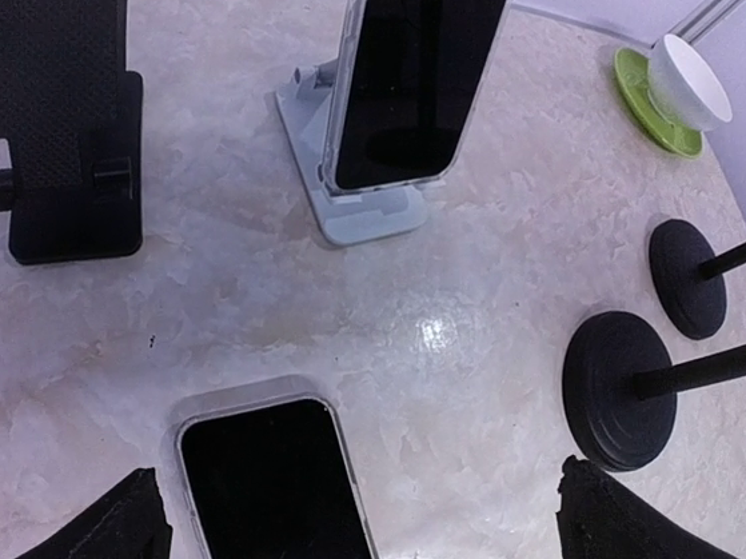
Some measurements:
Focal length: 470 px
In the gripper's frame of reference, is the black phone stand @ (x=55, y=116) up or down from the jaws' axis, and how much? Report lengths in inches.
2.8 up
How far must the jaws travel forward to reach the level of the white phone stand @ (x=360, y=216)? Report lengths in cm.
17.9
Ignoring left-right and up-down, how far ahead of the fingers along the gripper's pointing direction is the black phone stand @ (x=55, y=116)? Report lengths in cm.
9.8
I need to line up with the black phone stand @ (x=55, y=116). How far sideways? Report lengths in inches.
4.6 left
